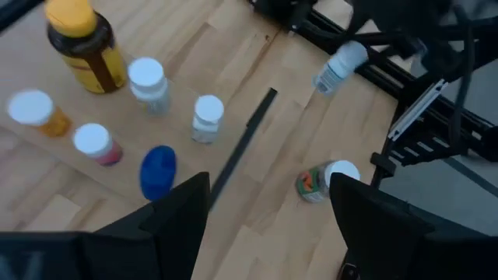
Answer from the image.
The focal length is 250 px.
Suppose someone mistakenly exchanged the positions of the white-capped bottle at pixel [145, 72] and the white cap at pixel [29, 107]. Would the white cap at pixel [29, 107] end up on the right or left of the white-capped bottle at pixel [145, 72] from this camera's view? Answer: right
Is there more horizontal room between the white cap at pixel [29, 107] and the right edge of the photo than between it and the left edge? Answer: yes
